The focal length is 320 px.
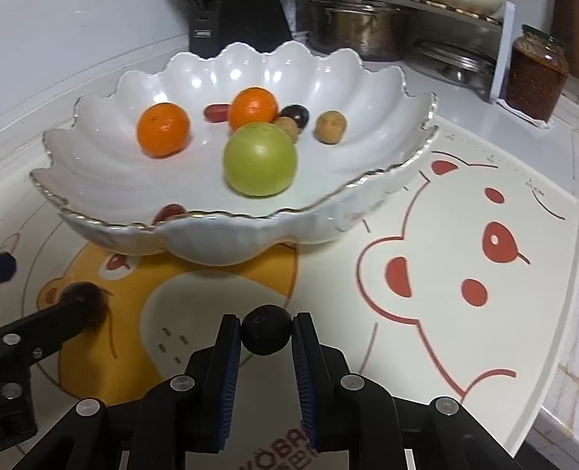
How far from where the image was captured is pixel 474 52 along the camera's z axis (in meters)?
0.456

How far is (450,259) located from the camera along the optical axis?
0.183 m

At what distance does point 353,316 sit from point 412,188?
0.124 metres

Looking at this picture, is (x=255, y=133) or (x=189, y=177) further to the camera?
(x=189, y=177)

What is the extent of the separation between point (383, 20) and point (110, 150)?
470 mm

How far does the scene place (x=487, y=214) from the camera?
0.213 m

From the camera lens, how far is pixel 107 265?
181 millimetres

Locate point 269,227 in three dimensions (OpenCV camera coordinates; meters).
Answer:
(-0.007, -0.003, 0.118)

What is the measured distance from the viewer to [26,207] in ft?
0.744

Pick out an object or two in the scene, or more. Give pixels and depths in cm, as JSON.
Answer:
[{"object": "red date", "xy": [217, 112], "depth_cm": 28.3}, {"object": "bear-print mat", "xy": [491, 323], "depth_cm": 14.9}, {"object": "dark grape", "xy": [295, 114], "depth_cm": 25.7}, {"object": "white scalloped bowl", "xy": [108, 175], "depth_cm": 21.6}, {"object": "small dark round fruit", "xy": [266, 329], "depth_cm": 11.5}, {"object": "green apple", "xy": [259, 160], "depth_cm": 18.4}]

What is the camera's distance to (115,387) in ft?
0.416

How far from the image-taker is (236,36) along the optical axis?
1.292 ft

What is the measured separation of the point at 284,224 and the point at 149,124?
0.579 ft

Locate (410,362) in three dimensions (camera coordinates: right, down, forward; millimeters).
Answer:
(61, 62, 139)

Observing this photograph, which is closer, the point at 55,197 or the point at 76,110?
the point at 55,197

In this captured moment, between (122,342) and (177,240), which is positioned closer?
(177,240)

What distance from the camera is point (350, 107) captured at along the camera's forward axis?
0.874ft

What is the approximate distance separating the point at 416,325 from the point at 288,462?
0.307ft
